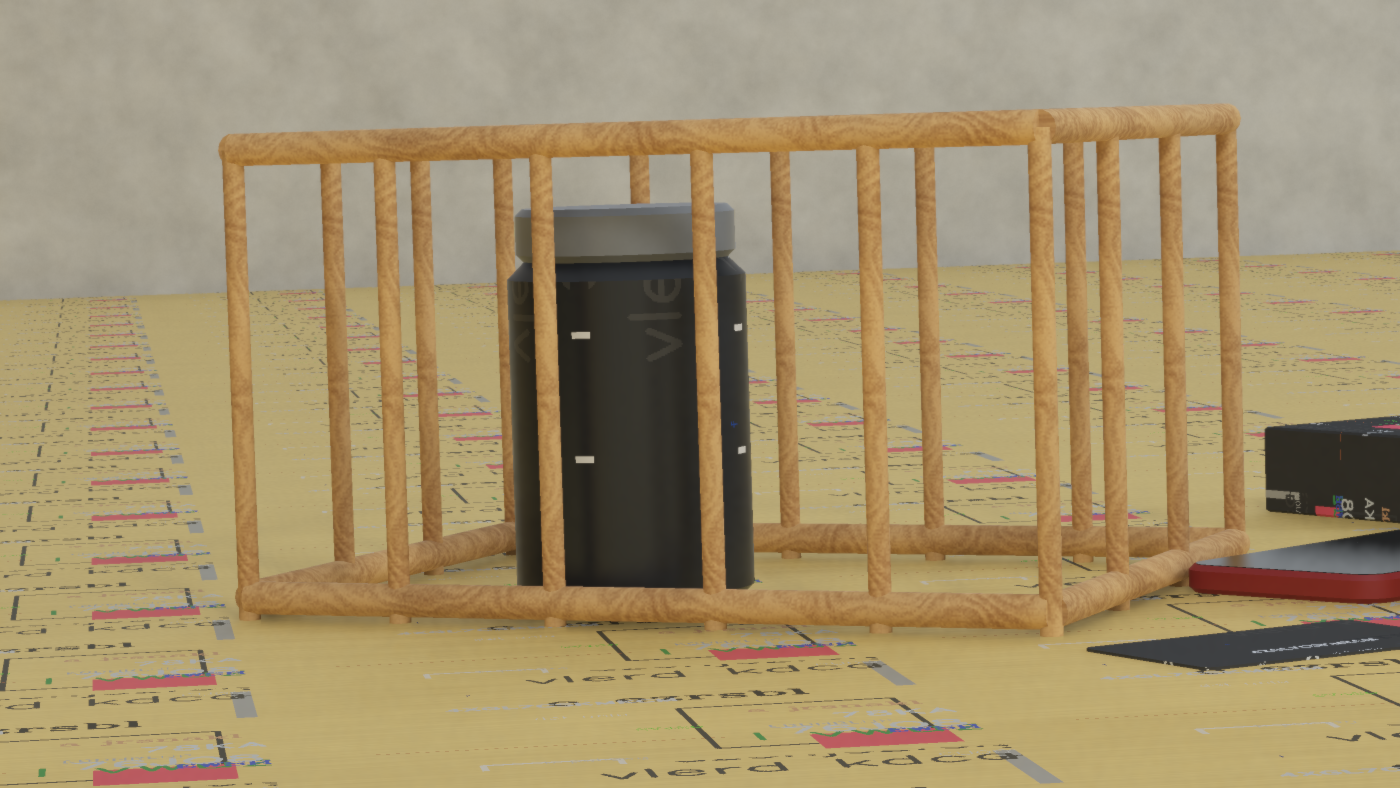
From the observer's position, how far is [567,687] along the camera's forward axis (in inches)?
41.68

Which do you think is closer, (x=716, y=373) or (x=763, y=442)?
(x=716, y=373)

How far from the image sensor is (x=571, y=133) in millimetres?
1172

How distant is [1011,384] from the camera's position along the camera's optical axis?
2162mm

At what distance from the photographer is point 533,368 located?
1206 mm

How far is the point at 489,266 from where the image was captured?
3748 mm

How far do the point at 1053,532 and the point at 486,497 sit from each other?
50.5 centimetres

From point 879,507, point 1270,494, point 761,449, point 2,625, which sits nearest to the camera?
point 879,507

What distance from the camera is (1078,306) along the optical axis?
51.40 inches

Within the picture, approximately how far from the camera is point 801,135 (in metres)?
1.145

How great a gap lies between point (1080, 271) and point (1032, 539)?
84 mm

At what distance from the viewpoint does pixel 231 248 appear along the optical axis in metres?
1.217

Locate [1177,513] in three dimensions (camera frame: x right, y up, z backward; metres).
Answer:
(0.138, -0.034, -1.236)

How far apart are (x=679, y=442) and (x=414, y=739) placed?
23.7cm

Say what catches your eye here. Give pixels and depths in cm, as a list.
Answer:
- jar (630, 398): 119.4 cm

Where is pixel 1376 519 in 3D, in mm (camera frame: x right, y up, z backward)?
(222, -41, -1409)

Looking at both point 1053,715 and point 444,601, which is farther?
point 444,601

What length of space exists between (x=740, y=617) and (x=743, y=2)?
103.72 inches
